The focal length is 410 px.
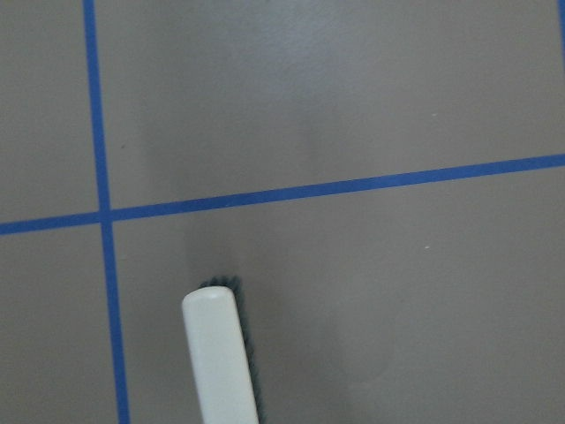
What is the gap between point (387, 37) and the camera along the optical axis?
343mm

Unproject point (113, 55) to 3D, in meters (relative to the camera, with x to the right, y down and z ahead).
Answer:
(-0.146, -0.134, 0.351)

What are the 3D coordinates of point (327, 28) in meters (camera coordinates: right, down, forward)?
(0.037, -0.153, 0.344)

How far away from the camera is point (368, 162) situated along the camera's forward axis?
1.124 feet

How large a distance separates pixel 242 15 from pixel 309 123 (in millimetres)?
108

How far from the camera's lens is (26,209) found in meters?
0.352

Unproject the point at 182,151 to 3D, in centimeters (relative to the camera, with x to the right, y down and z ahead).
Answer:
(-8.6, -5.1, 34.8)

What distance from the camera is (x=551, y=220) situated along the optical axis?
0.338 m

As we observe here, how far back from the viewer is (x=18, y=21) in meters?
0.354

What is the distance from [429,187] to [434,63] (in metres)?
0.104

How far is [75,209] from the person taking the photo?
35.1 cm

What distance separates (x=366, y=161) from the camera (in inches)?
13.49

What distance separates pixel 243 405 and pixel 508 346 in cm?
22.2

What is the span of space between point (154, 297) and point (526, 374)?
1.042ft

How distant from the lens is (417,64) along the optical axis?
0.342 meters

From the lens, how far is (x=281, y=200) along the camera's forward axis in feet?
1.132

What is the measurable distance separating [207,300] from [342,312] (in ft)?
0.371

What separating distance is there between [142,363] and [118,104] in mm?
222
